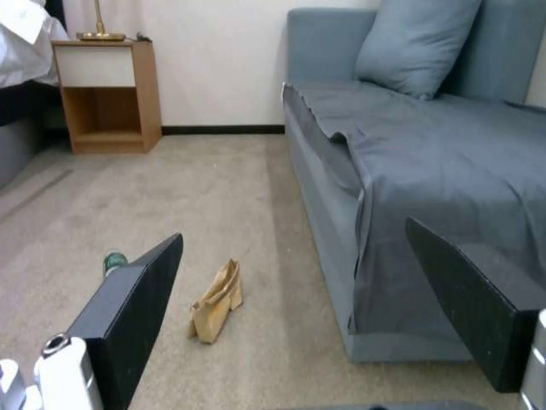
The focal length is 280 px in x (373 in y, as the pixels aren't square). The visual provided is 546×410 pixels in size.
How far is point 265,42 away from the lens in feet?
5.752

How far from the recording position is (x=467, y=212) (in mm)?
408

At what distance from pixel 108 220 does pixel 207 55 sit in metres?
1.072

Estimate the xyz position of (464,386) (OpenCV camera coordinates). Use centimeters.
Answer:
(36.4, 26.3, 52.7)

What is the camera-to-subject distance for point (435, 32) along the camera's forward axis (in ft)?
3.426

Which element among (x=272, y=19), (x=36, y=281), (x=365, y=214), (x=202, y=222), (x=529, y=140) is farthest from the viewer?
(x=272, y=19)

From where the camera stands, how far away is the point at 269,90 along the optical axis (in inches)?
72.64

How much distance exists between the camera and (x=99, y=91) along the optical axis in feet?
5.644

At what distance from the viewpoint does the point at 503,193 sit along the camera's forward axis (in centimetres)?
42.0

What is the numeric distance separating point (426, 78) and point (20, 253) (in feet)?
4.689

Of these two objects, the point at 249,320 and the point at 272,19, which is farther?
the point at 272,19

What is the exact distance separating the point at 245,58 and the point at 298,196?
93.9 centimetres

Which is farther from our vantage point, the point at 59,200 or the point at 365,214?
the point at 59,200

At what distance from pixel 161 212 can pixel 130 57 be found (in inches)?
29.69

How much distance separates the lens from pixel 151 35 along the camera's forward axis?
5.571 feet

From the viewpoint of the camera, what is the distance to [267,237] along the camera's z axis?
93.5 centimetres

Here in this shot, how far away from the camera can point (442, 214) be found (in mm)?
405

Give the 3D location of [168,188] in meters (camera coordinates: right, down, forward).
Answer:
(-0.457, -0.043, 1.222)

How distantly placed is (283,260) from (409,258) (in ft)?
1.504

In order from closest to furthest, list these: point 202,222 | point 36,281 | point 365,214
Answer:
1. point 365,214
2. point 36,281
3. point 202,222

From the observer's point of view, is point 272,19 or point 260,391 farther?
point 272,19

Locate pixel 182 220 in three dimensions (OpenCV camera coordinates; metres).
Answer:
(-0.325, 0.050, 1.005)

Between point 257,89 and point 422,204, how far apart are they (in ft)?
5.157
